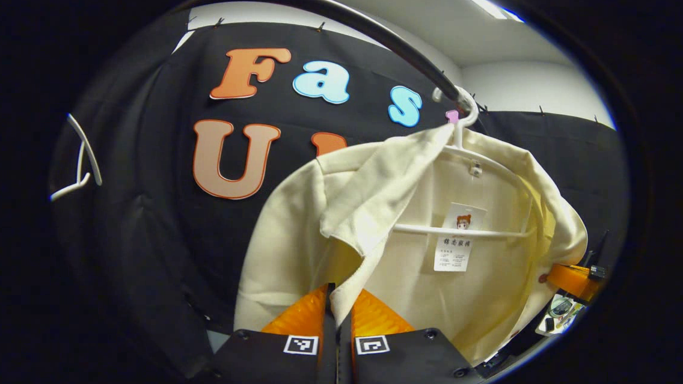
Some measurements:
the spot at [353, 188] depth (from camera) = 15.1 centimetres
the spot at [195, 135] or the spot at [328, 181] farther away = the spot at [195, 135]
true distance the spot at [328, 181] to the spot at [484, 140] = 18.3 centimetres
